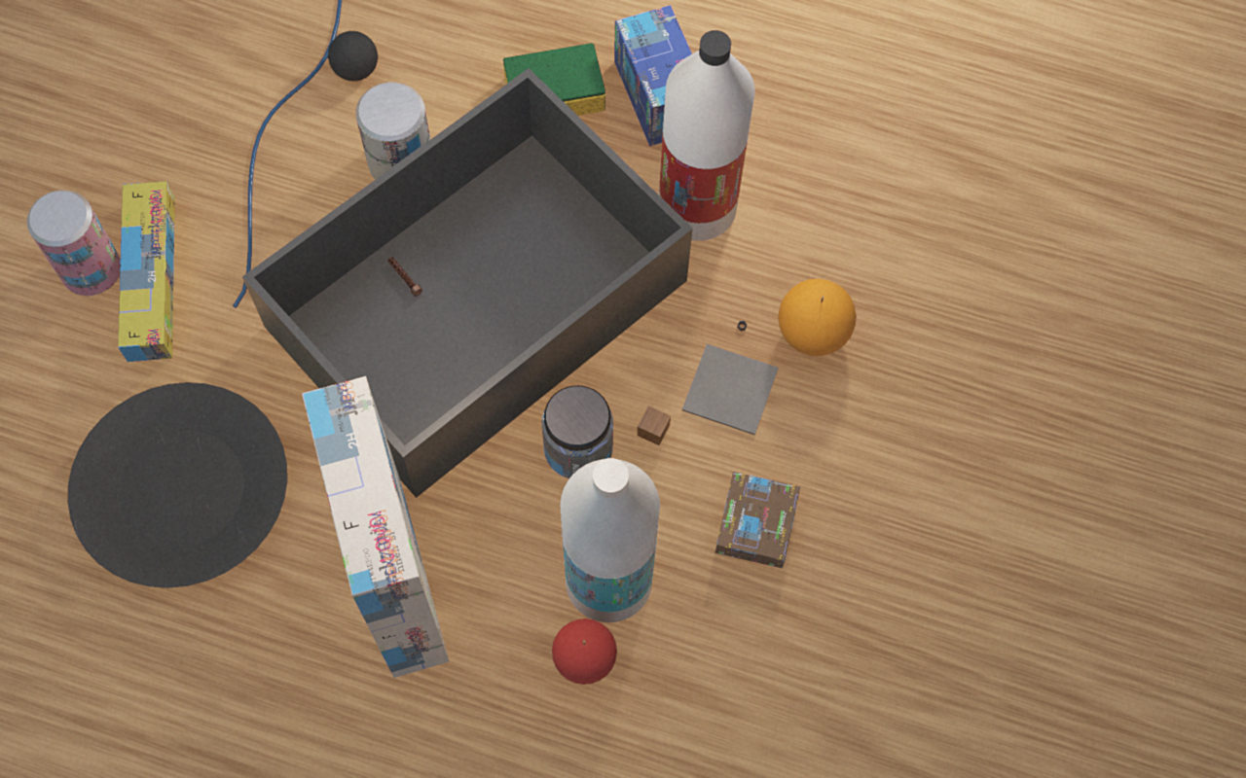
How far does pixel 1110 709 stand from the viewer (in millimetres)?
1613

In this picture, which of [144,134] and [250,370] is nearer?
[250,370]

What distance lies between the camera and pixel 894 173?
1.849 metres

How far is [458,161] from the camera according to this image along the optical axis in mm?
1782

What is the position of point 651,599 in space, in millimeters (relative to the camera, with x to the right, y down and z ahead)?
(29, 213, 1651)

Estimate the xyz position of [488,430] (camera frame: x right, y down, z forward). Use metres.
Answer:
(-0.139, 0.043, 1.693)

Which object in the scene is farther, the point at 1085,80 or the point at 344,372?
the point at 1085,80

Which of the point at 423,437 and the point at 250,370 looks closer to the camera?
the point at 423,437

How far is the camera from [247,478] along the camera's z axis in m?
1.690

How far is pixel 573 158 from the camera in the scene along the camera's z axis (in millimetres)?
1799

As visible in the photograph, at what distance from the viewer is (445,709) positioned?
1.605m

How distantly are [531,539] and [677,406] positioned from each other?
21.3cm

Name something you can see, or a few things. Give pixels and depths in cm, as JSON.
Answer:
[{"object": "bottle", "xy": [706, 136], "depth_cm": 161.4}]

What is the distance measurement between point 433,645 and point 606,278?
18.26 inches

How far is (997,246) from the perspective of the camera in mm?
1814

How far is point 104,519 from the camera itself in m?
1.666

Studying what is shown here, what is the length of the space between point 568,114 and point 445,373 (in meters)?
0.305

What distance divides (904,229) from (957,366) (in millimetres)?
172
